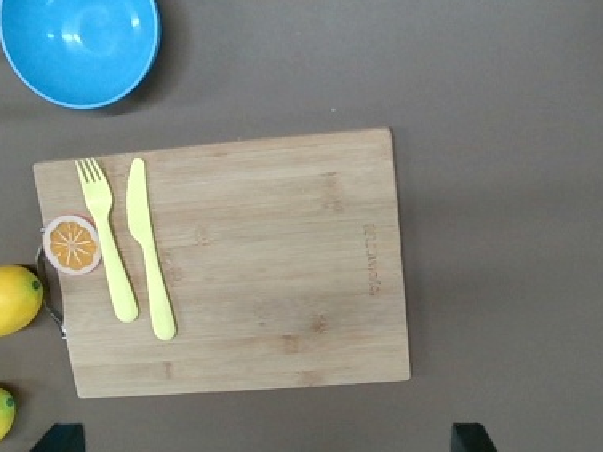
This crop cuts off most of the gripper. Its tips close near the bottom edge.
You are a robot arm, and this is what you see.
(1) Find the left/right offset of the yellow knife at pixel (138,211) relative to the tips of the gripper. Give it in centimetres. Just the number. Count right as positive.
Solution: -14.8
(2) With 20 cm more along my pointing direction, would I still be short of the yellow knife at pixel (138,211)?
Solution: Yes.
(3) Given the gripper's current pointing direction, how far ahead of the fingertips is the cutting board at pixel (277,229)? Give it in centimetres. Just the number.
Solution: 40.5
